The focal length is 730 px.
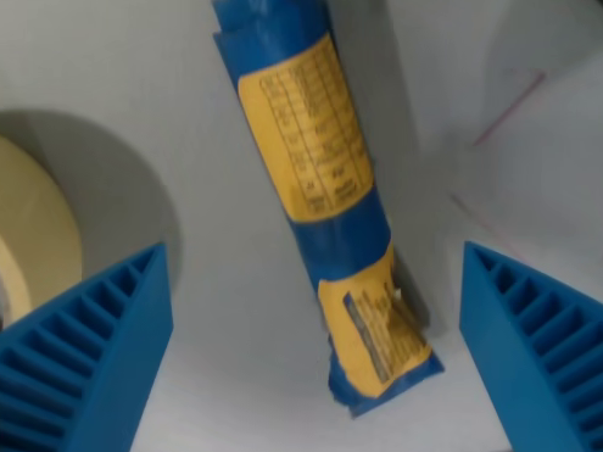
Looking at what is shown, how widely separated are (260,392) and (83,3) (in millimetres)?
156

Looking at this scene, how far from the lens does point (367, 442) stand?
29.9cm

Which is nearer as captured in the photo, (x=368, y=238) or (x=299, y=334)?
(x=368, y=238)

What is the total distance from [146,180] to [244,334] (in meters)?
0.069

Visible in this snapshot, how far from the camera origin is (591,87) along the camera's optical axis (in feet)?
0.801

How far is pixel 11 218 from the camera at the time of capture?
230mm

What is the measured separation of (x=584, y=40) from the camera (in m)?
0.239

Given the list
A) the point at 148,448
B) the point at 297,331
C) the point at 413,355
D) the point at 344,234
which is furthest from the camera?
the point at 148,448

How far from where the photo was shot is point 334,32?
24.1 cm

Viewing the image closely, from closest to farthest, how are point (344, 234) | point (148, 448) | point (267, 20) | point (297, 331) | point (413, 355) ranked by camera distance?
point (267, 20), point (344, 234), point (413, 355), point (297, 331), point (148, 448)

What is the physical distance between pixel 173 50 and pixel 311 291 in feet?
0.323

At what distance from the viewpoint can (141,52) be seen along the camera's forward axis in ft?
0.811

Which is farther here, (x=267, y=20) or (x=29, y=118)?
(x=29, y=118)

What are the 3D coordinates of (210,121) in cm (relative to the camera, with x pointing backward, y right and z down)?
(-25.4, -3.1, -3.6)

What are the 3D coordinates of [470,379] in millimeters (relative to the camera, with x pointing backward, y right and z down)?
(-286, 66, 60)

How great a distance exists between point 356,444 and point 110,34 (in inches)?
7.17

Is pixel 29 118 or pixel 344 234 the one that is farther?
pixel 29 118

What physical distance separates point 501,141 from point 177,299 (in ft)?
0.430

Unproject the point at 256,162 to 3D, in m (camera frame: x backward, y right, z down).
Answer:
(-0.258, -0.016, -0.022)

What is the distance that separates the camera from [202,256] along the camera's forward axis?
272mm

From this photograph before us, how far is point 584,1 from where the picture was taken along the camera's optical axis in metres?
0.235

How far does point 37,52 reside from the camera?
0.816 feet

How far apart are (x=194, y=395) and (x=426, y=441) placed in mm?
96
